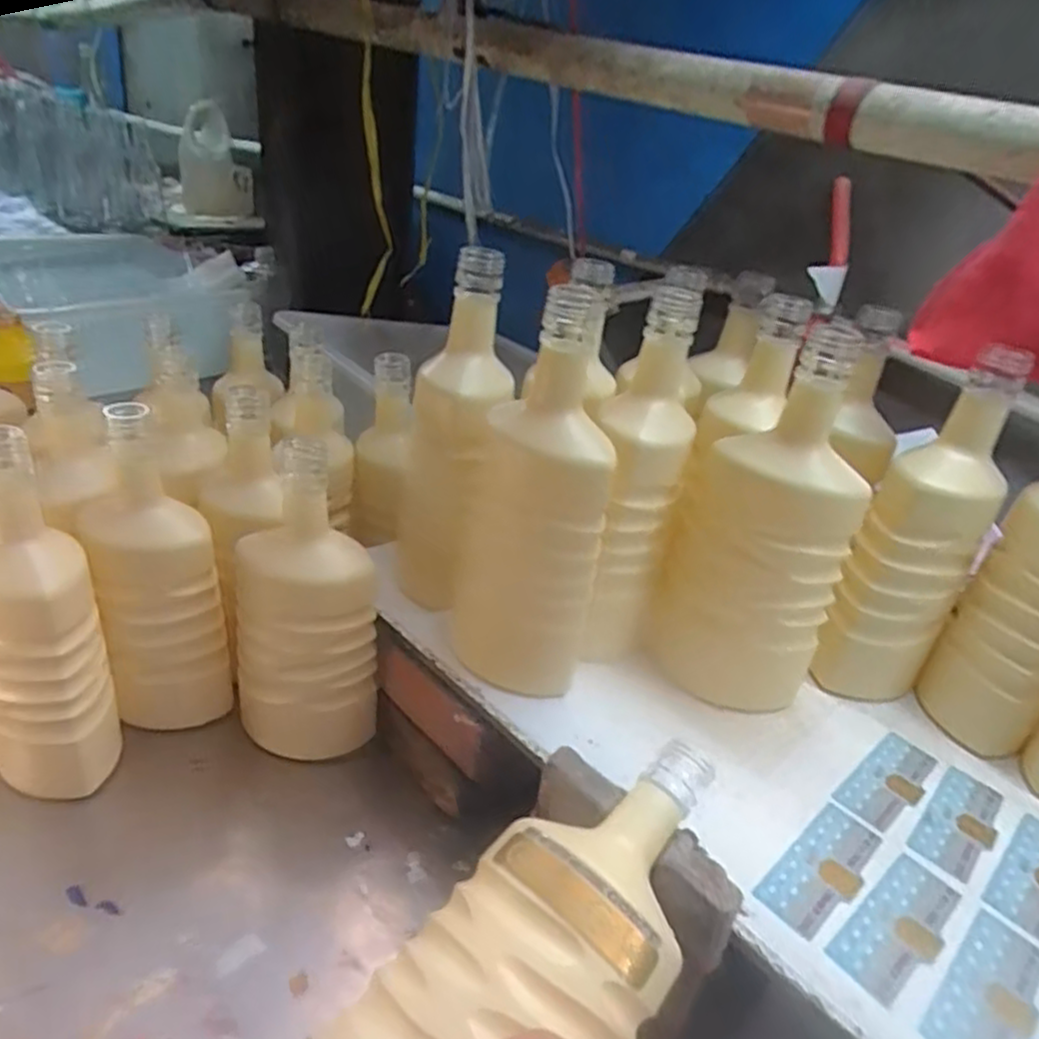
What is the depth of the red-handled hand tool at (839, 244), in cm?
82.1
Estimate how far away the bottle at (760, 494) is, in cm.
47.6
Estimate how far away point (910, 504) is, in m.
0.462
